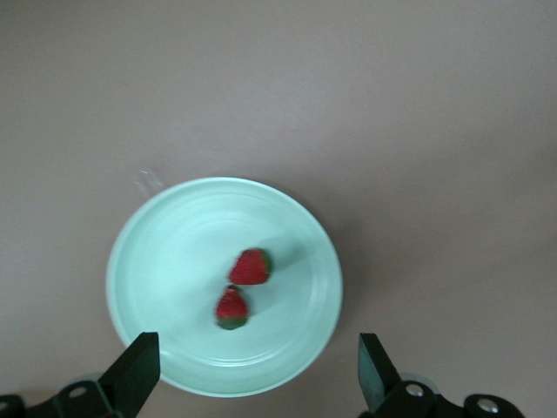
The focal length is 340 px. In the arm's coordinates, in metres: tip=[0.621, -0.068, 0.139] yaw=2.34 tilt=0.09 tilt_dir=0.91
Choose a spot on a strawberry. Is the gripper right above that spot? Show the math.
Strawberry: pixel (252, 269)
Where the gripper would land: (267, 261)
Error right in the picture ≈ -0.012 m
Error up in the picture ≈ -0.005 m
Picture right, in the arm's axes = (cos(yaw), sin(yaw)) = (cos(2.34), sin(2.34)) = (-0.696, 0.718)
Picture up, in the arm's axes = (-sin(yaw), cos(yaw)) = (-0.718, -0.696)
Move = error right × picture right + error up × picture up = -0.012 × (-0.696, 0.718) + (-0.005) × (-0.718, -0.696) = (0.012, -0.005) m
New position = tip + move = (0.621, -0.068) + (0.012, -0.005) = (0.633, -0.073) m
Distance to move = √(0.012² + (-0.005)²) = 0.013 m
Lined up (within 0.02 m)? 0.013 < 0.02, so yes
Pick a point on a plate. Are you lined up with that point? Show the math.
Plate: pixel (175, 252)
Where the gripper would land: (267, 261)
Error right in the picture ≈ -0.083 m
Error up in the picture ≈ 0.003 m
Picture right, in the arm's axes = (cos(yaw), sin(yaw)) = (cos(2.34), sin(2.34)) = (-0.696, 0.718)
Picture up, in the arm's axes = (-sin(yaw), cos(yaw)) = (-0.718, -0.696)
Move = error right × picture right + error up × picture up = -0.083 × (-0.696, 0.718) + 0.003 × (-0.718, -0.696) = (0.056, -0.062) m
New position = tip + move = (0.621, -0.068) + (0.056, -0.062) = (0.677, -0.130) m
Distance to move = √(0.056² + (-0.062)²) = 0.084 m
Lined up (within 0.02 m)? 0.084 ≥ 0.02, so no
